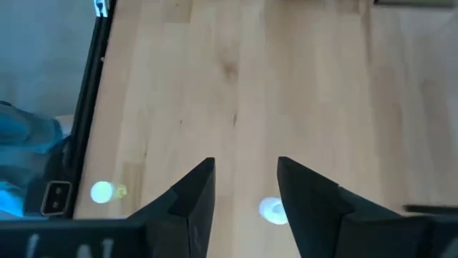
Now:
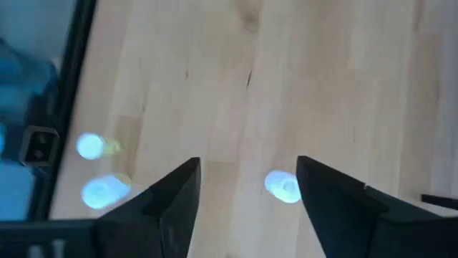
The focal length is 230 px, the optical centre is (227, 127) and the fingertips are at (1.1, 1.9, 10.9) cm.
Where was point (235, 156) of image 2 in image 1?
[230, 187]
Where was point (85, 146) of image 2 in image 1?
[97, 192]
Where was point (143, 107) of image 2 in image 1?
[145, 153]
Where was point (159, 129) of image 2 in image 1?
[160, 171]
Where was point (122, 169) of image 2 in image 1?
[129, 211]
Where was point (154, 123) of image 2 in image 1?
[155, 166]
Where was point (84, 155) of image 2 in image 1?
[97, 200]
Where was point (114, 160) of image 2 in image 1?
[122, 203]
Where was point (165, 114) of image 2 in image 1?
[165, 157]
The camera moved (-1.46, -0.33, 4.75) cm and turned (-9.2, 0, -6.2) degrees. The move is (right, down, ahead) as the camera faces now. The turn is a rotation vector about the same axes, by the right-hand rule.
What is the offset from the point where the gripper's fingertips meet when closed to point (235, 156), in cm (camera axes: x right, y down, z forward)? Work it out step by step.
In image 1: (230, 187)
Lens distortion: small, but the shift is too small to rely on once the turn is undone
Depth by eye ~ 32.0 cm
Right of the camera = (x - centre x) * depth / focal length = (235 - 227) * 32.0 / 230 = 1.1 cm
Down from the camera = (y - centre y) * depth / focal length = (156 - 127) * 32.0 / 230 = 4.0 cm
From the fingertips = (right, down, depth) - fingertips = (1.1, 4.0, 32.0) - (1.1, 1.9, 10.9) = (0.0, 2.1, 21.1) cm
If I closed now, would that point be between the fingertips? no
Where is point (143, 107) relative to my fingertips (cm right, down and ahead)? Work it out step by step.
In image 1: (145, 153)
Lens distortion: small
Without the rotation = (145, 153) rotated by (9.2, 0, 6.2) degrees = (145, 107)
Shift in x = 145 - 143 = 2 px, too small to triangulate
Depth by eye ~ 32.0 cm
Right of the camera = (x - centre x) * depth / focal length = (143 - 227) * 32.0 / 230 = -11.7 cm
Down from the camera = (y - centre y) * depth / focal length = (107 - 127) * 32.0 / 230 = -2.8 cm
From the fingertips = (right, down, depth) - fingertips = (-11.7, -2.8, 32.0) - (1.1, 1.9, 10.9) = (-12.8, -4.7, 21.1) cm
If I closed now, would that point be between the fingertips? no
